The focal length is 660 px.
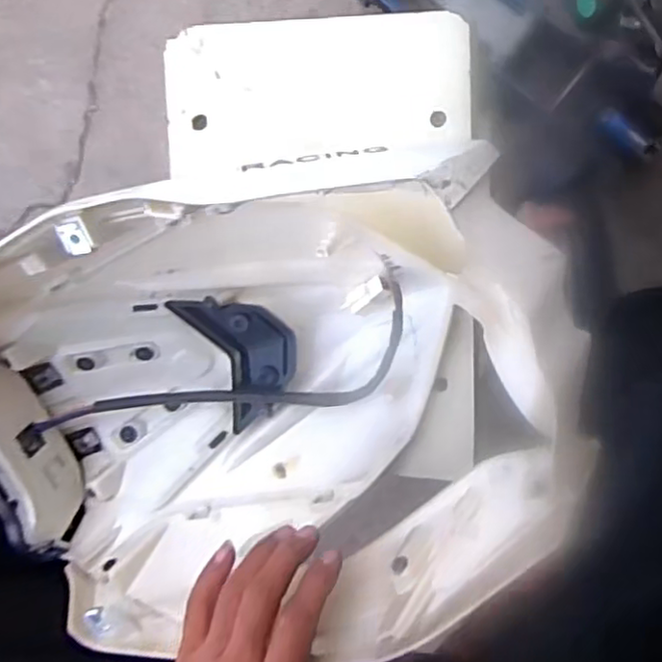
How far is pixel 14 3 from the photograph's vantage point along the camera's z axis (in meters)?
0.922

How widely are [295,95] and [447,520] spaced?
0.310 meters

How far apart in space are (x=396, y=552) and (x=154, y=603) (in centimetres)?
18.1

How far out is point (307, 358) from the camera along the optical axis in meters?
0.506

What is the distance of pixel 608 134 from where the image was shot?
0.603m

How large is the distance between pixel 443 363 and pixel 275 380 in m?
0.122

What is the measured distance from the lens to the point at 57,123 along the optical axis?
3.119 feet

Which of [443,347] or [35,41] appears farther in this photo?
[35,41]

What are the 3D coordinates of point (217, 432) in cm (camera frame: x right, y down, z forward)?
(-7.8, 7.0, 53.3)

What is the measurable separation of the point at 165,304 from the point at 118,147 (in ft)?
1.751

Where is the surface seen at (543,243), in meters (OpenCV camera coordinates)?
(0.113, -0.046, 0.335)

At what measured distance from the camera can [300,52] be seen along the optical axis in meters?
0.467

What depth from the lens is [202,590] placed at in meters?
0.447

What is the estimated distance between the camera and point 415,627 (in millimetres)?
407

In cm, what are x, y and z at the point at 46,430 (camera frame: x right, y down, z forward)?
(-19.4, 6.4, 52.9)

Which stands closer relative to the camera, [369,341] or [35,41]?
[369,341]

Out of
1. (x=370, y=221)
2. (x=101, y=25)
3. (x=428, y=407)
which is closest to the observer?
(x=370, y=221)

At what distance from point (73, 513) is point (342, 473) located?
0.634 ft

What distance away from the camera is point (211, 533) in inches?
20.64

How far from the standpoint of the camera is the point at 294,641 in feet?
1.342

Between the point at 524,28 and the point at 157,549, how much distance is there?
22.10 inches

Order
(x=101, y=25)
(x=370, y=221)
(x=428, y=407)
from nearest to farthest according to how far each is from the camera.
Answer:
(x=370, y=221)
(x=428, y=407)
(x=101, y=25)

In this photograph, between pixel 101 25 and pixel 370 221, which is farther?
pixel 101 25
